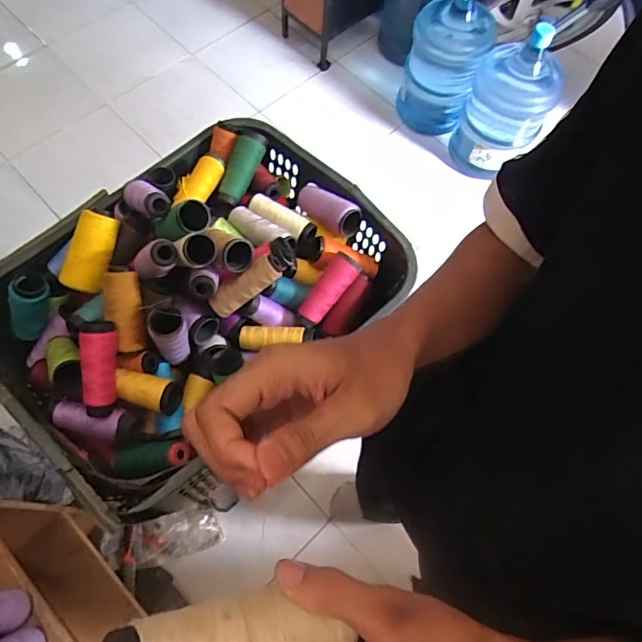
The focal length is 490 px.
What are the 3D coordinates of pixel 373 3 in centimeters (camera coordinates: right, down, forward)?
(21.5, -130.2, 202.5)

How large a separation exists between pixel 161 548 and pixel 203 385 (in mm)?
706

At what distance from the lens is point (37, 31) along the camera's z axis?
202.8cm

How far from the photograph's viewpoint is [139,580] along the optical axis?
1.126 meters

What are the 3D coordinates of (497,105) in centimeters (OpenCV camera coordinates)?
(56.9, -69.6, 159.5)

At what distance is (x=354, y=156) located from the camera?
72.56 inches

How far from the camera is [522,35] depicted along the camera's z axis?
1755 millimetres

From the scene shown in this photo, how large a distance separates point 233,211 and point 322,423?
0.581 metres

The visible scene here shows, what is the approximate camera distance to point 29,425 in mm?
572

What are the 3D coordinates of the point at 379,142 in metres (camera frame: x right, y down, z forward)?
(0.216, -0.659, 1.816)

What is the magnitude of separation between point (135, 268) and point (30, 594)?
444 mm

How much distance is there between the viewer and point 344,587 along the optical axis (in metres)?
0.225

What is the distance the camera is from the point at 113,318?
0.620 m

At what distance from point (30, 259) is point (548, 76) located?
1473mm

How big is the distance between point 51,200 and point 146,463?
132.1cm

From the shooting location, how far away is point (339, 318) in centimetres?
72.7

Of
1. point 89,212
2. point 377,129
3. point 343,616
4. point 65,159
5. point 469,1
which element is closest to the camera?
point 343,616

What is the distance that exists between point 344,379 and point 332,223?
577mm

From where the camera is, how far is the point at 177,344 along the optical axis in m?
0.647

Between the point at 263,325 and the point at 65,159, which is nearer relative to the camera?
the point at 263,325

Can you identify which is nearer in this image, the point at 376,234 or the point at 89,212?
the point at 89,212

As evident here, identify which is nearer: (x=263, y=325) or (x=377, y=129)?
(x=263, y=325)

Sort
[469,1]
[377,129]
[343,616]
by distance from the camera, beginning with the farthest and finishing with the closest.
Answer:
1. [377,129]
2. [469,1]
3. [343,616]
